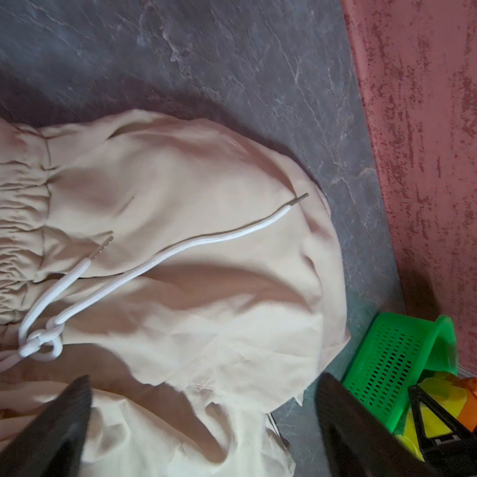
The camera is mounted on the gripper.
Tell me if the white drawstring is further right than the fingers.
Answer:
no
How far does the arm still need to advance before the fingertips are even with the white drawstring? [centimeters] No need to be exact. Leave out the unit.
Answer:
5
